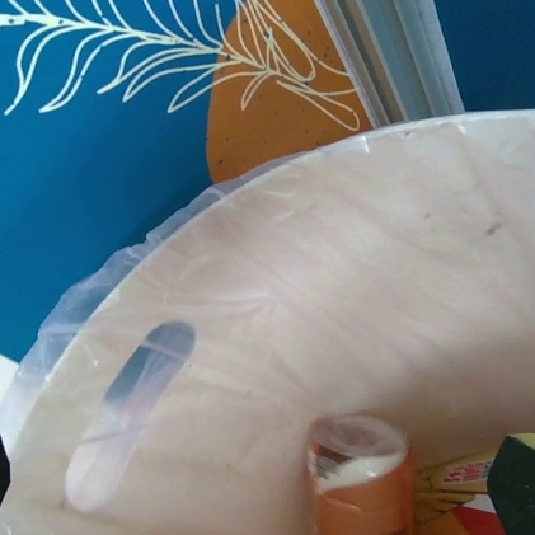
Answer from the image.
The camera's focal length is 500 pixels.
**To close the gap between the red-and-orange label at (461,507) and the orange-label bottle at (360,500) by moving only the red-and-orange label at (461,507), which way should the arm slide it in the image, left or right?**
Left.

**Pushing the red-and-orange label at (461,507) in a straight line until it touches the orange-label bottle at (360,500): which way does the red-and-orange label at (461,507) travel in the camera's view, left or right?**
Left.

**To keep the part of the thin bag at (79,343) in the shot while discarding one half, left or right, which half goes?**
Right.

